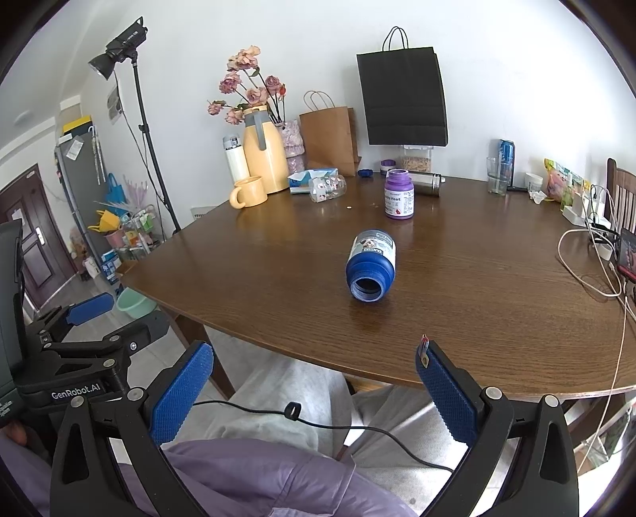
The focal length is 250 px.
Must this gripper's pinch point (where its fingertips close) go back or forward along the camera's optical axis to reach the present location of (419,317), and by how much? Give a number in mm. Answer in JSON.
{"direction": "forward", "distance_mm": 137}

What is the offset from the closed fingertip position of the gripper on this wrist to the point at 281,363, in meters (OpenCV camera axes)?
(-0.057, 0.122, 0.261)

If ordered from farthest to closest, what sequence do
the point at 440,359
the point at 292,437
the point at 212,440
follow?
the point at 292,437, the point at 212,440, the point at 440,359

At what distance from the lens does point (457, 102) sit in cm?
56.2

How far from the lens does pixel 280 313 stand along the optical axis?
0.315 meters

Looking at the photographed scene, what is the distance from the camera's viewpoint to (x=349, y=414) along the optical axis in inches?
15.19

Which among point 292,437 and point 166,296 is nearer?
point 292,437

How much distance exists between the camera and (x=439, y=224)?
17.58 inches

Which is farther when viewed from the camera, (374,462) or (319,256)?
(319,256)

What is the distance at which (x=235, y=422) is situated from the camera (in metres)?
0.290

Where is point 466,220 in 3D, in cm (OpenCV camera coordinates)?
(32.6, -10.6, 44.6)

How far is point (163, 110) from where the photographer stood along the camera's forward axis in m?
1.048

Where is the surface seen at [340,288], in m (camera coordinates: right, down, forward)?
(0.036, 0.027, 0.336)

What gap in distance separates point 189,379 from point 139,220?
1989 millimetres

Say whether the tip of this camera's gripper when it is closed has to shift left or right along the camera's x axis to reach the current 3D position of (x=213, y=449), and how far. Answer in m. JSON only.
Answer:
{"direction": "left", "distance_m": 0.112}

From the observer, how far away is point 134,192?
1.692 meters

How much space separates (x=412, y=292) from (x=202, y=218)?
0.661 meters

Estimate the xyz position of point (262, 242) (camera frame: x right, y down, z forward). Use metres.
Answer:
(-0.107, -0.055, 0.492)

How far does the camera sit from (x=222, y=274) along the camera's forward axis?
0.415 metres

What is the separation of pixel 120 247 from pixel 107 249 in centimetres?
33.2

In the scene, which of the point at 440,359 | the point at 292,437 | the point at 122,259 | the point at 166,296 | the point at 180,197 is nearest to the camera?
the point at 440,359

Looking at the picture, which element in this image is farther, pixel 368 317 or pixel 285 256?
pixel 285 256

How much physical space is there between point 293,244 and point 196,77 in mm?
1161

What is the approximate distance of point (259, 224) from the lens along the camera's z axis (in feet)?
1.884

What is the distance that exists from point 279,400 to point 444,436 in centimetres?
24.1

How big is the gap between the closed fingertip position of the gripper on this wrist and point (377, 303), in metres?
0.188

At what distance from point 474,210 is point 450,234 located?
0.543 feet
